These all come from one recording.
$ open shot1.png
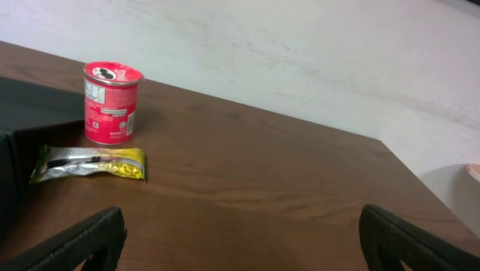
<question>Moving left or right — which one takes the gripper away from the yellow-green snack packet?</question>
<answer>Right.</answer>
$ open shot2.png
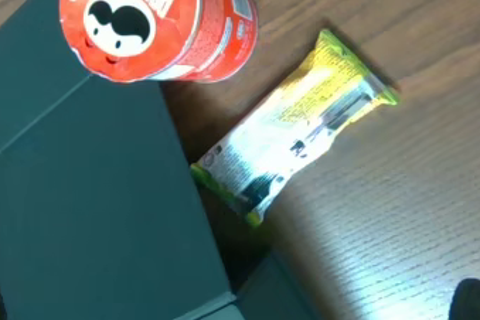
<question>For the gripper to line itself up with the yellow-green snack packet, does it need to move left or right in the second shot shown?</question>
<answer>Right.</answer>
